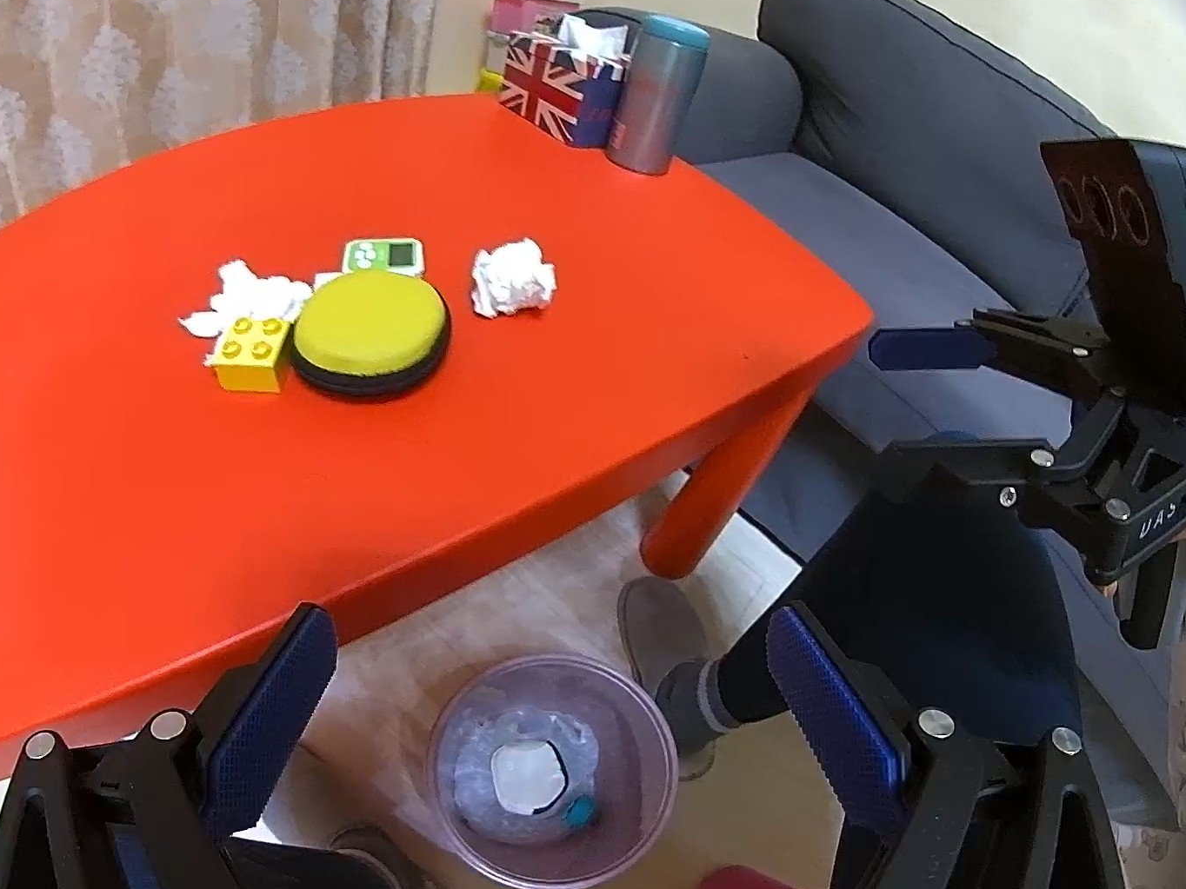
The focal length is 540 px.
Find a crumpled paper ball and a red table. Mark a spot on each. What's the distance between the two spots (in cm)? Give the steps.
Crumpled paper ball: pixel (514, 276), depth ≈ 27.0 cm
Red table: pixel (112, 502), depth ≈ 17.3 cm
Gap across the image ≈ 20.6 cm
Depth gap = 27.0 - 17.3 = 9.7 cm
Distance = √(gap across the image² + depth gap²) = √(20.6² + 9.7²) = 22.8 cm
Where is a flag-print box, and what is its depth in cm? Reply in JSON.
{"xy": [551, 89], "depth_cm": 44.8}
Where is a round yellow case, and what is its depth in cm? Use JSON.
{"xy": [370, 337], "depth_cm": 22.0}
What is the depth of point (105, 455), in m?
0.185
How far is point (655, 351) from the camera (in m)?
0.292
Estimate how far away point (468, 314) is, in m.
0.281
